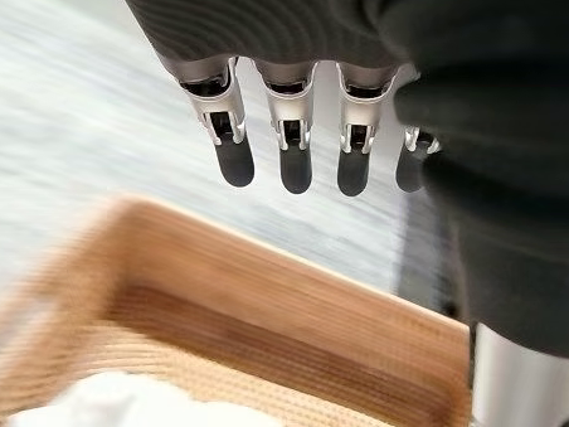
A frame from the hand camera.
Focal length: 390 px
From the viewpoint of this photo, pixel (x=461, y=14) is 5.0 centimetres away.
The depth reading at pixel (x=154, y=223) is 32.9 centimetres.
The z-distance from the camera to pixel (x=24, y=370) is 25.6 centimetres.
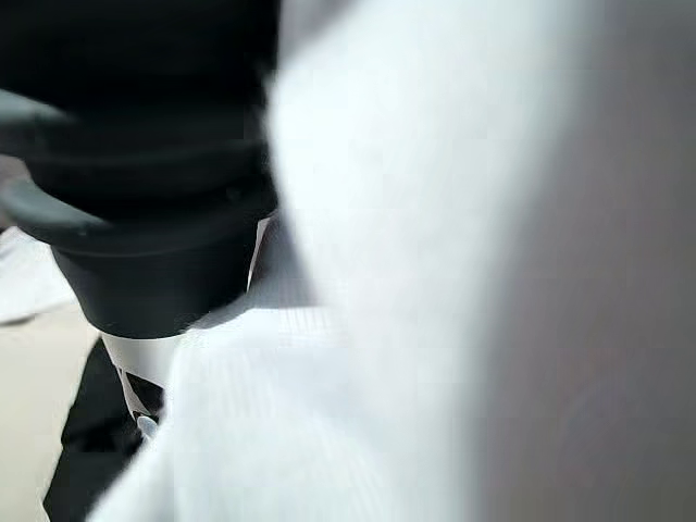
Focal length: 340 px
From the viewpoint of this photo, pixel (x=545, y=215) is 6.3 centimetres away.
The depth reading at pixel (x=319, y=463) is 7.0 centimetres.
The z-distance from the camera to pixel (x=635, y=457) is 7.1 centimetres.
